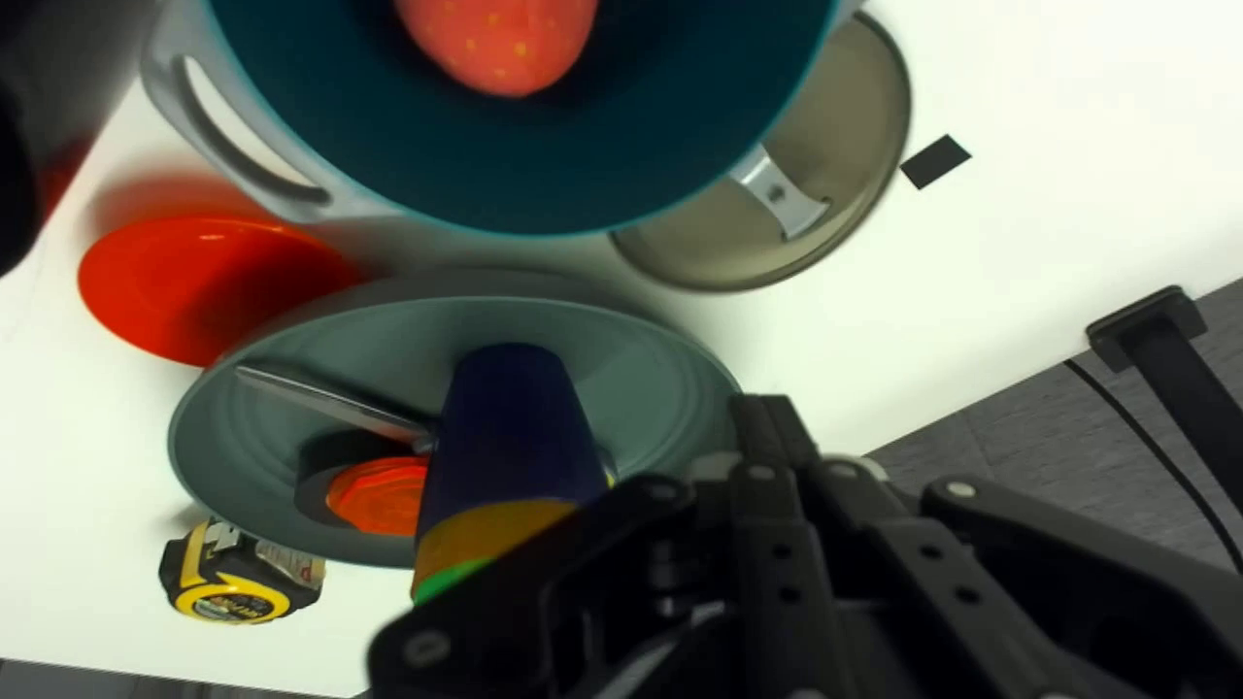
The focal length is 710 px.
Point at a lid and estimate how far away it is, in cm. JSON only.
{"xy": [834, 165], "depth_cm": 26.2}
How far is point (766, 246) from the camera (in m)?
0.289
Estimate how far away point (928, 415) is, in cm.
40.8
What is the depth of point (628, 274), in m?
0.293
